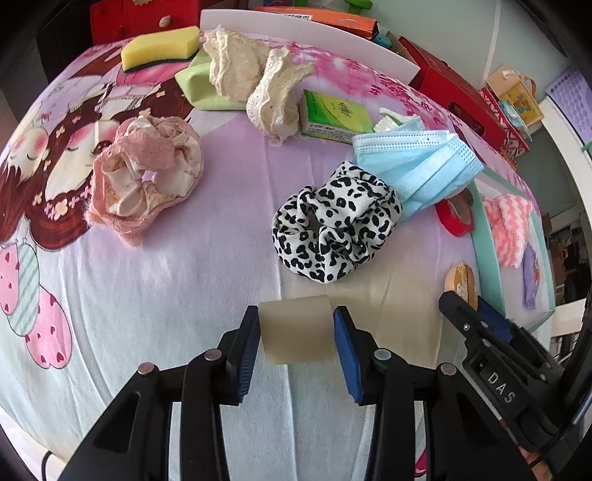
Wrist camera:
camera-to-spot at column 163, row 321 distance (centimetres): 10.6
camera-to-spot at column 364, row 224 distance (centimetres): 12.2
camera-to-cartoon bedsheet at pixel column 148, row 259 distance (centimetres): 11.3
